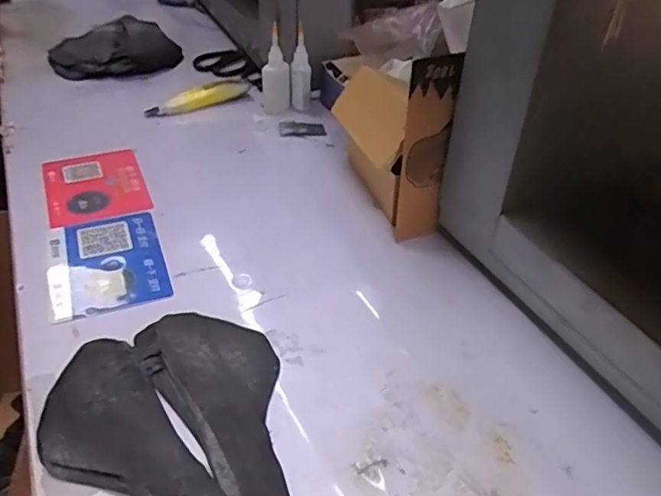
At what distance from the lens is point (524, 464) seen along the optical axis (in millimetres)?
454

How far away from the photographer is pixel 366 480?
0.437 metres

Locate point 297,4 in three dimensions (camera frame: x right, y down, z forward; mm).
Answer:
(-51, -372, 863)

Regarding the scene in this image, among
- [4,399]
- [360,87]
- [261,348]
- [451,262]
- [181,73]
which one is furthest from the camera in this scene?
[4,399]

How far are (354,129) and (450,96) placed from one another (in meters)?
0.200

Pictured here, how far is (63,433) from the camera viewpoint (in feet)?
1.486

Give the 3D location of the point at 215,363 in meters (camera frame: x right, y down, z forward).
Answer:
(-0.104, 0.105, 0.511)

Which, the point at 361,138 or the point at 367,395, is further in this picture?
the point at 361,138

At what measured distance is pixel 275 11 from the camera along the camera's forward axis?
34.31 inches

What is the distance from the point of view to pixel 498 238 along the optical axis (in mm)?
583

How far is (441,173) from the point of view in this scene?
0.642 meters

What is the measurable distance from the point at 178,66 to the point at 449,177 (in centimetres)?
66.4

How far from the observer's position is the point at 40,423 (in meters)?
0.464

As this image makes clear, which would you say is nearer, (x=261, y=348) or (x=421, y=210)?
(x=261, y=348)

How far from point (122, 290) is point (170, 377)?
0.146 metres

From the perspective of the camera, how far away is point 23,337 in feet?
1.784

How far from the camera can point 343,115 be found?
765 mm

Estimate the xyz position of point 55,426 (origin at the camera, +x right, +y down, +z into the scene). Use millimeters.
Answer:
(-223, 145, 458)

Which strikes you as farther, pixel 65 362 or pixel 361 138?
pixel 361 138

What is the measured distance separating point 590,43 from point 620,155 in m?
0.106

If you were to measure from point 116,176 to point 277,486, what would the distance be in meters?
0.517

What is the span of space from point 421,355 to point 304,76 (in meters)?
0.555

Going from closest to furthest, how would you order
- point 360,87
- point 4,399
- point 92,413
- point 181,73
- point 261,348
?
point 92,413, point 261,348, point 360,87, point 181,73, point 4,399
